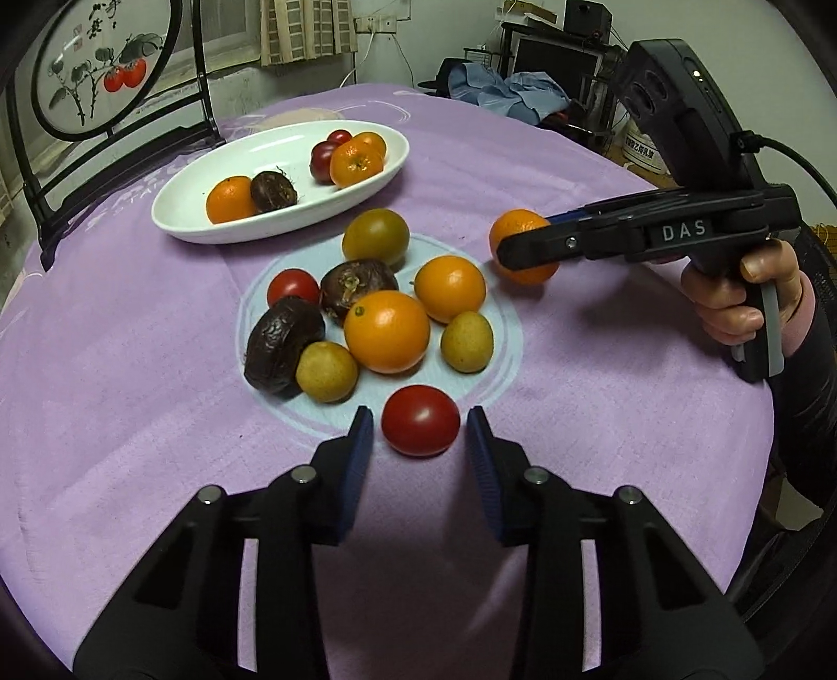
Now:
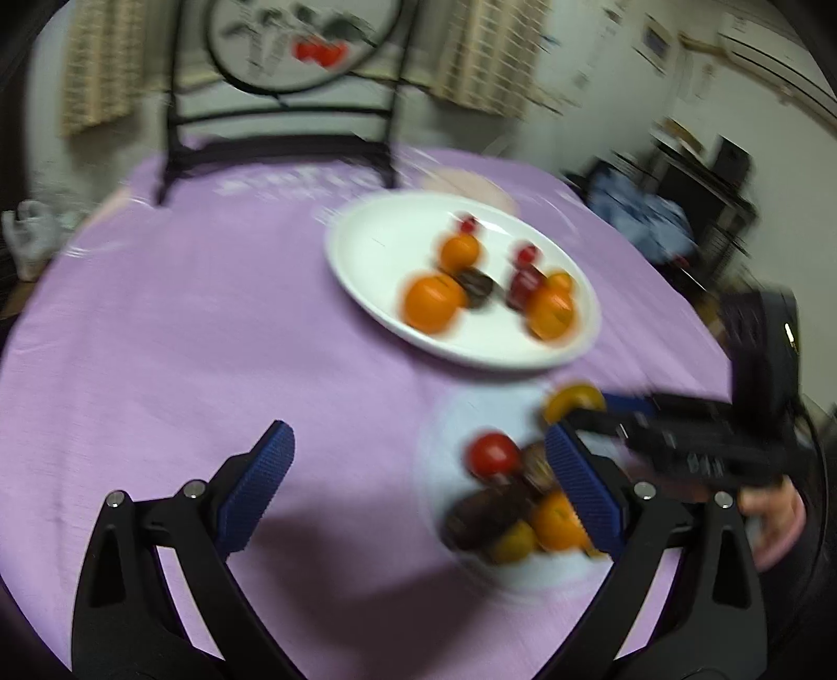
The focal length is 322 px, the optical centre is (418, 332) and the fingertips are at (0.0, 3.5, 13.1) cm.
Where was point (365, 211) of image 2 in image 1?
[184, 174]
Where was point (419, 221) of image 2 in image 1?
[236, 160]
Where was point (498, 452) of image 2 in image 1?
[283, 283]
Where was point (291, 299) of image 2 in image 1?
[137, 266]
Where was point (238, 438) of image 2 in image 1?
[107, 381]
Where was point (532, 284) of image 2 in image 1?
[328, 152]
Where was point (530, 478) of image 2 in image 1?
[339, 301]
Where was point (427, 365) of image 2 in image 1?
[240, 255]
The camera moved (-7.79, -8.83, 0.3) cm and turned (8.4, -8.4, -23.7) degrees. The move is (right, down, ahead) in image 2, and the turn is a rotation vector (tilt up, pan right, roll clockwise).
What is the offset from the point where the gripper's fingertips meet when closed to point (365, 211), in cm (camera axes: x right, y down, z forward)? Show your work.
Match in image 1: (184, 174)
Lens distortion: too large to triangulate
Depth by eye ≈ 30.6 cm
Right of the camera ≈ -5.4 cm
Down from the camera ≈ -12.2 cm
From the fingertips = (right, down, depth) - fingertips = (-5.4, -12.2, 30.6) - (0.0, 3.5, 13.1) = (-5.4, -15.7, 17.5) cm
Would the fingertips close on that exact spot? no
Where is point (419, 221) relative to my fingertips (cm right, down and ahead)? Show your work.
Match in image 1: (236, 160)
Lens distortion: too large to triangulate
Depth by eye ≈ 34.8 cm
Right of the camera ≈ 0.2 cm
Down from the camera ≈ -12.6 cm
From the fingertips = (right, down, depth) - fingertips = (0.2, -12.6, 34.8) - (0.0, 3.5, 13.1) = (0.2, -16.1, 21.7) cm
Would the fingertips close on that exact spot? no
